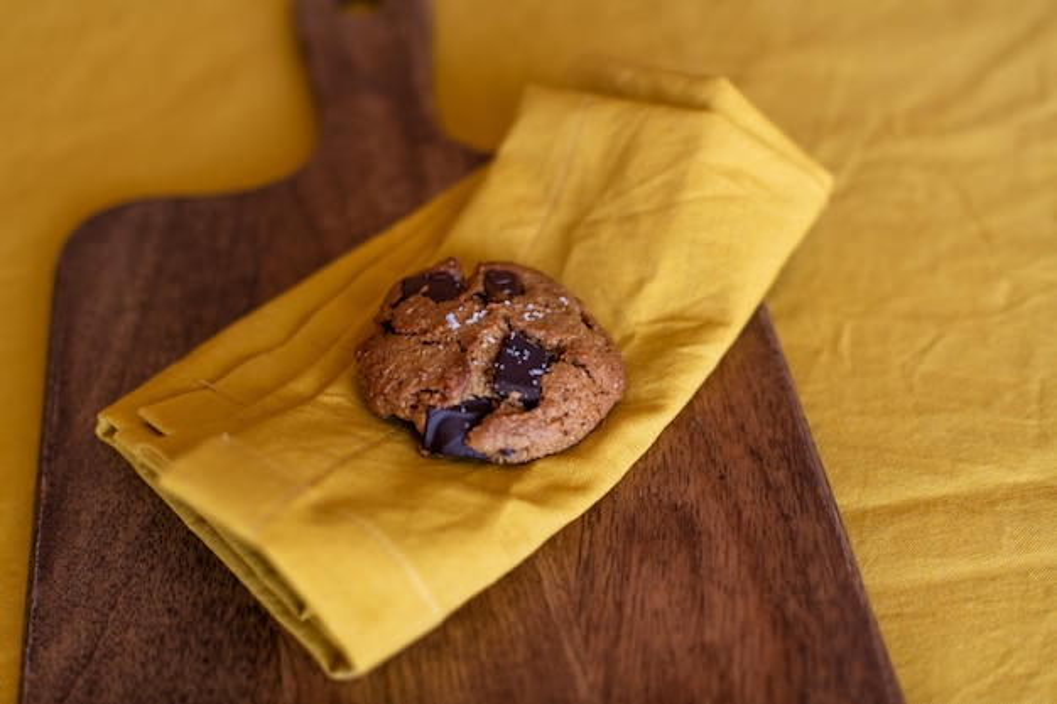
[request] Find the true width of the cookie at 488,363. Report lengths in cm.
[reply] 7.4 centimetres
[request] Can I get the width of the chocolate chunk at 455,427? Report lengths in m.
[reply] 0.018 metres
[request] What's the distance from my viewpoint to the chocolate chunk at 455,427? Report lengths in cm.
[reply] 44.0 centimetres
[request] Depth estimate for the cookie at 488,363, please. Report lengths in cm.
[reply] 45.0 centimetres
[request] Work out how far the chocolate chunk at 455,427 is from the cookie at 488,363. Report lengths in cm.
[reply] 2.2 centimetres
